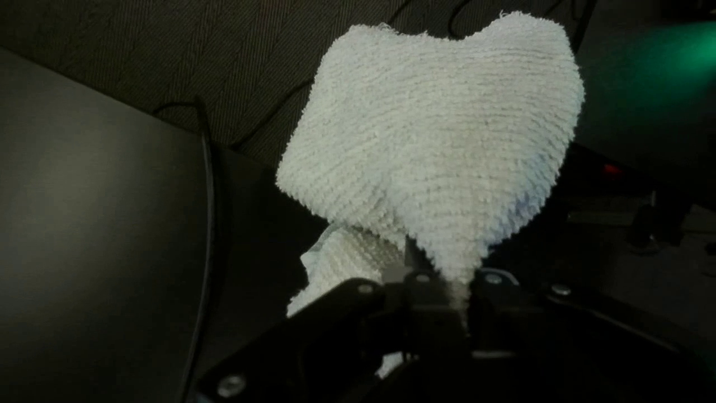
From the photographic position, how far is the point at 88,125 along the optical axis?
353 millimetres

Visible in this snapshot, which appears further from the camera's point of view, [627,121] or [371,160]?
[627,121]

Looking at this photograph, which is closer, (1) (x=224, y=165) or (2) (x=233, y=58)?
(1) (x=224, y=165)

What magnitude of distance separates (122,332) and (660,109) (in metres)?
0.494

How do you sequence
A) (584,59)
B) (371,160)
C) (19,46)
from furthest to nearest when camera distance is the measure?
(19,46) → (584,59) → (371,160)

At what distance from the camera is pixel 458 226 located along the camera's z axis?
0.139 meters

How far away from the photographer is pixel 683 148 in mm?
330

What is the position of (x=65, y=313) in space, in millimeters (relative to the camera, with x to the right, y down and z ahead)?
(-261, 97, 364)

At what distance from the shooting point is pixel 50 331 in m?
0.363

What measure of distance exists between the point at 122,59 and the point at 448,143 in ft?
3.429

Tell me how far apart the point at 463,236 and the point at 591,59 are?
0.855 ft

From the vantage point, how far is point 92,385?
370 millimetres

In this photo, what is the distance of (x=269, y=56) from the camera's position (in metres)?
1.014

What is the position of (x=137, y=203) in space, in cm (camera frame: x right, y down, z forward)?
(-19.8, 0.0, 36.6)

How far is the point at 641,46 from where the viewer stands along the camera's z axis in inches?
12.70

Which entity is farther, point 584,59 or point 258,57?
point 258,57

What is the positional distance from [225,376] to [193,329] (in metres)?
0.330

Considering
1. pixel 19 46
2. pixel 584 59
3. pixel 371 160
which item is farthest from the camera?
pixel 19 46

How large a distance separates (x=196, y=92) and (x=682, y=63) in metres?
0.940

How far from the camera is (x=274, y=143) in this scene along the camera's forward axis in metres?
1.033

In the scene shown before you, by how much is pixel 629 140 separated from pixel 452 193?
25.9 cm

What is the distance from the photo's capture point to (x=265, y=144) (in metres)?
1.029

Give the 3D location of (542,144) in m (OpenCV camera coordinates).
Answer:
(0.068, -0.022, 0.153)
